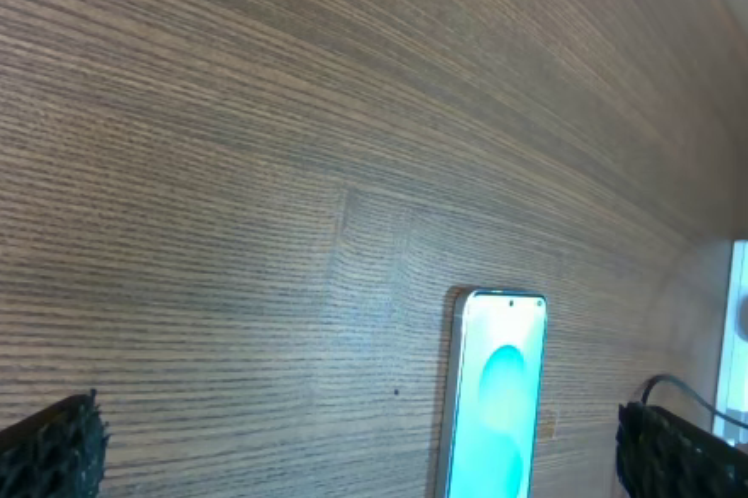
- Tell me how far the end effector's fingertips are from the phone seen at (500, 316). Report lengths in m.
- I estimate 0.180 m.
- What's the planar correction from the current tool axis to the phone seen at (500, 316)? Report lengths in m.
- It's 0.062 m to the right and 0.080 m down in the gripper's frame.
